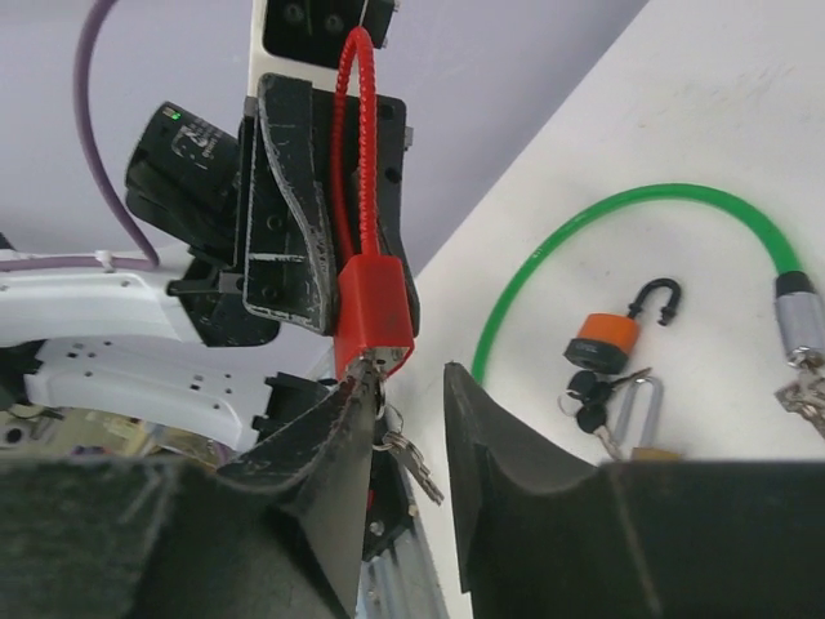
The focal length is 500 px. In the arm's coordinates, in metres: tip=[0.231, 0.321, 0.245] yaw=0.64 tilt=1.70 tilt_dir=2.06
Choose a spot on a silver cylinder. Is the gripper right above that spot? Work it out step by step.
Silver cylinder: pixel (801, 312)
Spot straight below the gripper: (409, 372)
Error right in the picture ≈ 0.092 m
Error up in the picture ≈ 0.109 m
Picture right, in the arm's axes = (cos(yaw), sin(yaw)) = (cos(0.64), sin(0.64)) = (0.802, 0.597)
Picture up, in the arm's axes = (-sin(yaw), cos(yaw)) = (-0.597, 0.802)
Move = error right × picture right + error up × picture up = 0.092 × (0.802, 0.597) + 0.109 × (-0.597, 0.802) = (0.009, 0.142) m
Target = tip + move = (0.231, 0.321) + (0.009, 0.142) = (0.240, 0.463) m
Distance to move = √(0.009² + 0.142²) = 0.142 m
Lined up (within 0.02 m)? 0.142 ≥ 0.02, so no
